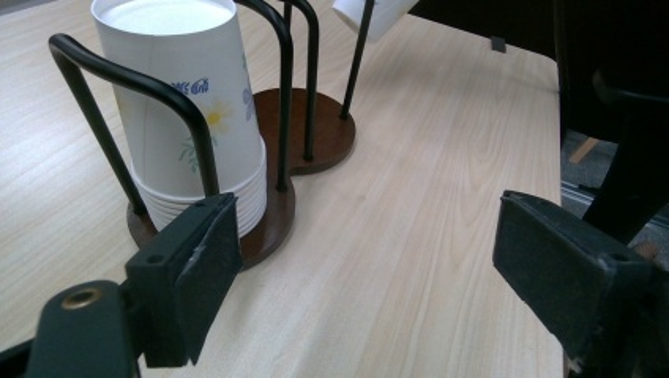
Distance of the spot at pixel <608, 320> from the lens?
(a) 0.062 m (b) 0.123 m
a
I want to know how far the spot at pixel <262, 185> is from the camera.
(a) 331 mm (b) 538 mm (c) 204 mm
c
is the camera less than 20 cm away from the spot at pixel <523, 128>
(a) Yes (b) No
b
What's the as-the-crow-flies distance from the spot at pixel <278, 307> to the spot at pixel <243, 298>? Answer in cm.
2.1 cm
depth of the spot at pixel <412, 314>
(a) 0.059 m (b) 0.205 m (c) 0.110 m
b
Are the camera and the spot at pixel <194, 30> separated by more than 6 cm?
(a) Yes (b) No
a
